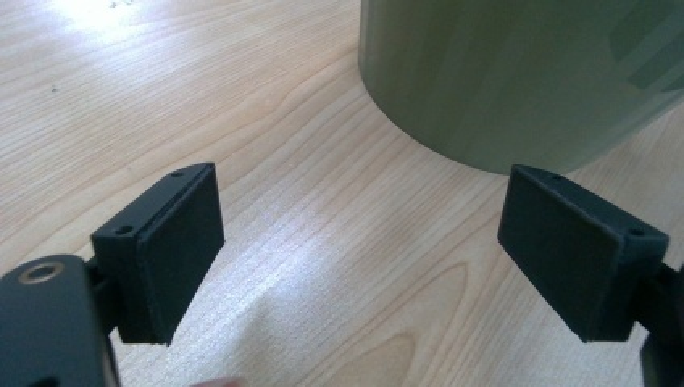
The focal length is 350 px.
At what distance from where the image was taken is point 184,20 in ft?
0.728

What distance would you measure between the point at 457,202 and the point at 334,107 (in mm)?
83

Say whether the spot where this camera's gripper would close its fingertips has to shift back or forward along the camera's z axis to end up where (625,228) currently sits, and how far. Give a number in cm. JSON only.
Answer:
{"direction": "back", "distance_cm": 4.0}

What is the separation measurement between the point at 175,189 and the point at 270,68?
0.461 feet

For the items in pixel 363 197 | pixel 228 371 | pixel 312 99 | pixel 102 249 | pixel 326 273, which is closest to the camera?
pixel 102 249

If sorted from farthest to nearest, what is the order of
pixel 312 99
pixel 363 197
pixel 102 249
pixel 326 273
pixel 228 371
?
pixel 312 99 > pixel 363 197 > pixel 326 273 > pixel 228 371 > pixel 102 249

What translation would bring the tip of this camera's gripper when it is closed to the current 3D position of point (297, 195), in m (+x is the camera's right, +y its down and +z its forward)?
(-0.025, 0.006, 0.054)

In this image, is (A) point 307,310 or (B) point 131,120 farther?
(B) point 131,120

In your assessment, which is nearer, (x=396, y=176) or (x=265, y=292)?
(x=265, y=292)

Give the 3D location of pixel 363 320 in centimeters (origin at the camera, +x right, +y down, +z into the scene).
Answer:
(0.9, 4.9, 13.6)

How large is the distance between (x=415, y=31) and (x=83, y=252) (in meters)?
0.161

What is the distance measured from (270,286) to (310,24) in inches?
6.86

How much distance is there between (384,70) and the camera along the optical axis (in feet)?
0.566

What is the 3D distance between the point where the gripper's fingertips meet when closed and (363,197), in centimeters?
5.7

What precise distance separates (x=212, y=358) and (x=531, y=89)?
0.499 feet

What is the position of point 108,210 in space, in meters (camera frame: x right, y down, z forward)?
(-0.100, 0.007, 0.150)

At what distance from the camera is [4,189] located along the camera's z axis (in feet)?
0.494

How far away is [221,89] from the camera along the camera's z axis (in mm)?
193

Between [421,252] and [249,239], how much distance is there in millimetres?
75

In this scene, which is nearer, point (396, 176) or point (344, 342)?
point (344, 342)

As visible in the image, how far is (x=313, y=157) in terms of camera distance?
0.174 meters

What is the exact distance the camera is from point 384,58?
168mm

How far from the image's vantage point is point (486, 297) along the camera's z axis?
0.145m

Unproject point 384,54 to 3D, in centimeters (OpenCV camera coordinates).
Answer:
(2.0, -6.6, 16.6)

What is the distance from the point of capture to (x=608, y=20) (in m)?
0.102

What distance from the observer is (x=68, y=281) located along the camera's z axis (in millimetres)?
63

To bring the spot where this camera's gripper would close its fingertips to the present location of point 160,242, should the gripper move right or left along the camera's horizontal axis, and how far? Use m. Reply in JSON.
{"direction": "left", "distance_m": 0.042}
